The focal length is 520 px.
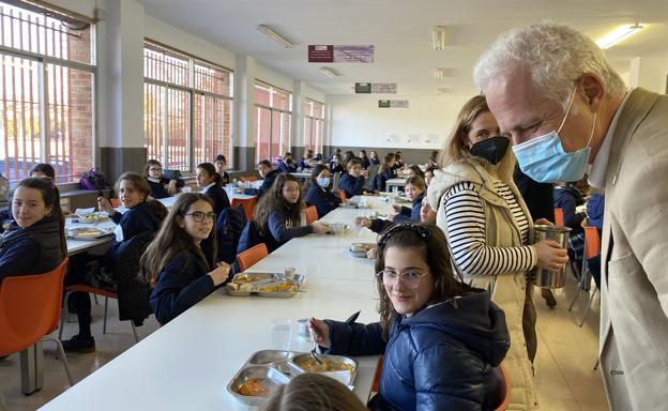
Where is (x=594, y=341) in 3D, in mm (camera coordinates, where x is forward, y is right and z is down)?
(3994, 2010, 1052)

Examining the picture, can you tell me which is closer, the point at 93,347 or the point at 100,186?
the point at 93,347

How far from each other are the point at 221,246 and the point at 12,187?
9.89ft

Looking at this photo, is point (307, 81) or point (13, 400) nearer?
point (13, 400)

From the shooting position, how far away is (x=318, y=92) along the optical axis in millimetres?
18359

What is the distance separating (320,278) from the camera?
109 inches

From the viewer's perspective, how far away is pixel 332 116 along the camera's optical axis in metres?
20.2

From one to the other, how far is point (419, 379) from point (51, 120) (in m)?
6.32

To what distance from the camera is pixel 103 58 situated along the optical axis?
674cm

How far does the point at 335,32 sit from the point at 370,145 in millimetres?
11734

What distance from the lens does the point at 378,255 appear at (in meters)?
1.68

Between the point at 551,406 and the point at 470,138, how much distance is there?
2.02 meters

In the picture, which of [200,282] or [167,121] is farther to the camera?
[167,121]

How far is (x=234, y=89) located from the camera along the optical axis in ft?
36.3

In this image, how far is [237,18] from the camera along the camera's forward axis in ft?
25.4

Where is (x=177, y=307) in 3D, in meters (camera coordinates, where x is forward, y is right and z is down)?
(2.32, -0.70, 0.46)

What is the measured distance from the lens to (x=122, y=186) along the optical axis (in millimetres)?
3850

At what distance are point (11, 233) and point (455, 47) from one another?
27.3 ft

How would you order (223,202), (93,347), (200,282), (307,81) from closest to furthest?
1. (200,282)
2. (93,347)
3. (223,202)
4. (307,81)

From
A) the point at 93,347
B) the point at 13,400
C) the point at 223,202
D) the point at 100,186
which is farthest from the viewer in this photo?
the point at 100,186

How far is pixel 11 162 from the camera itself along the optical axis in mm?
5699

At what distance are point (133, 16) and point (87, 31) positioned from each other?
0.63 meters

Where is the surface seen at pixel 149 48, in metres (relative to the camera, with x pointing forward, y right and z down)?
(8.08, -2.88, -2.45)
